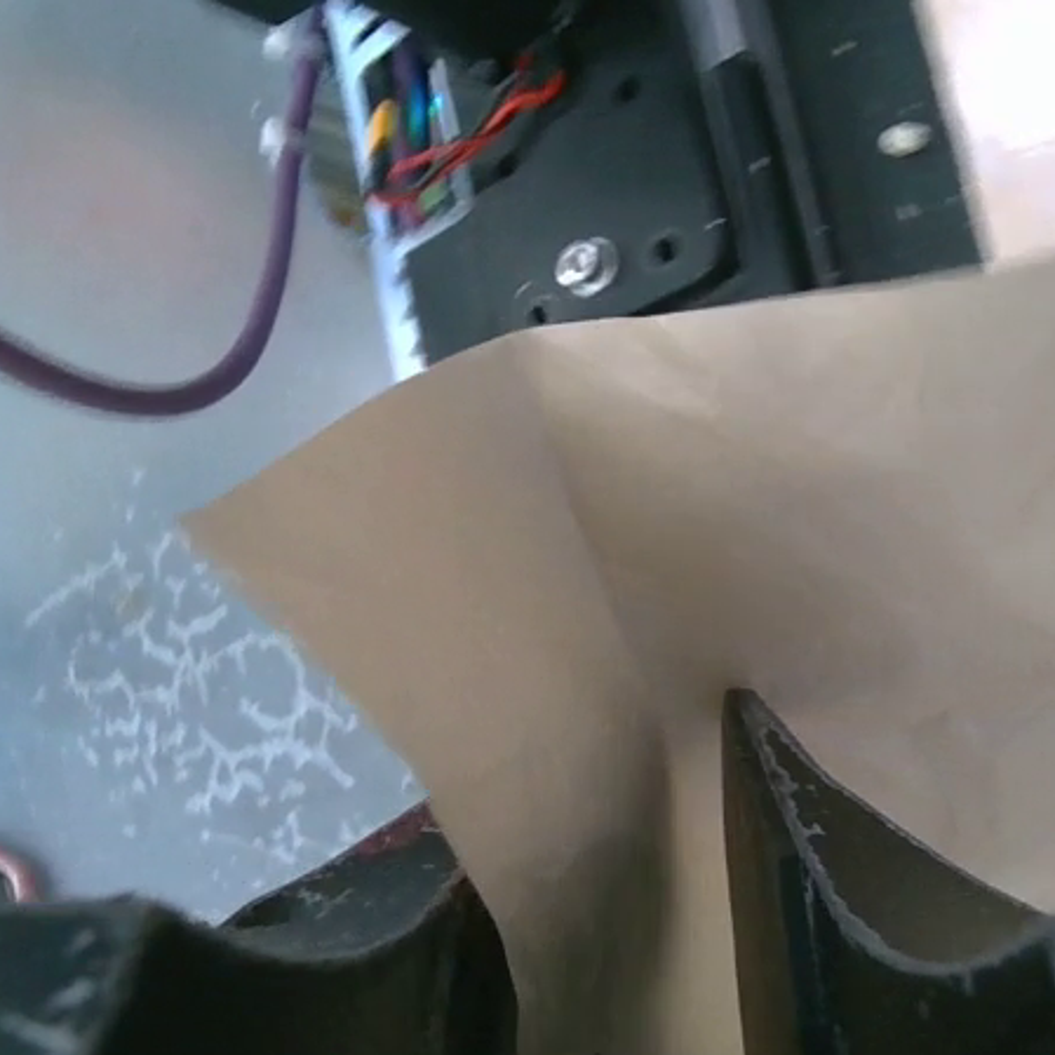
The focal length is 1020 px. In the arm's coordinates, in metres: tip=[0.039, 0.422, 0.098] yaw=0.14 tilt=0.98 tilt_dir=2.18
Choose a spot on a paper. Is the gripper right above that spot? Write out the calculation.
Paper: at (976, 506)
Going straight down, the gripper lands at: (867, 657)
Error right in the picture: about 0.029 m
Error up in the picture: about 0.031 m
Picture right, in the arm's axes = (cos(yaw), sin(yaw)) = (cos(0.14), sin(0.14)) = (0.990, 0.140)
Picture up, in the arm's axes = (-sin(yaw), cos(yaw)) = (-0.140, 0.990)
Move = error right * picture right + error up * picture up = 0.029 * (0.990, 0.140) + 0.031 * (-0.140, 0.990) = (0.024, 0.035) m
Target = tip + move = (0.039, 0.422) + (0.024, 0.035) = (0.063, 0.457) m
Distance to move = sqrt(0.024^2 + 0.035^2) = 0.042 m
Lined up (within 0.02 m)? 0.042 >= 0.02, so no
